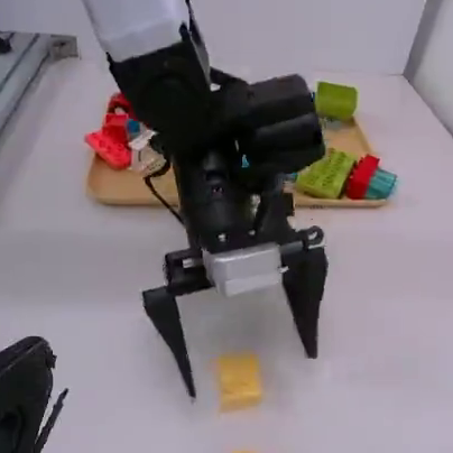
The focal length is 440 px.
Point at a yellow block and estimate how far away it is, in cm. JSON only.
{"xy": [240, 378], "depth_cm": 35.0}
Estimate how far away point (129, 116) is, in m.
0.620
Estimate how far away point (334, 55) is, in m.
0.848
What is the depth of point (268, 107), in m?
0.327
